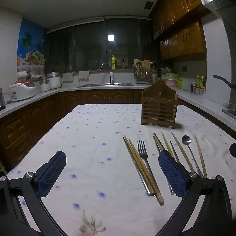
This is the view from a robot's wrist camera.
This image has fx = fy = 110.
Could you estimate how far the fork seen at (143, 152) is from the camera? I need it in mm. 289 millimetres
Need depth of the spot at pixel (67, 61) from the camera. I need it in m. 1.912 metres
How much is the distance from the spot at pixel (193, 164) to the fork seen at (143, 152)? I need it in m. 0.145 metres
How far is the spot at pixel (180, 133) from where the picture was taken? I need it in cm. 37.3 centimetres
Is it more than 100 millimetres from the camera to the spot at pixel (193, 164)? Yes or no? Yes
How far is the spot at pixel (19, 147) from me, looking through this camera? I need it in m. 0.677 metres
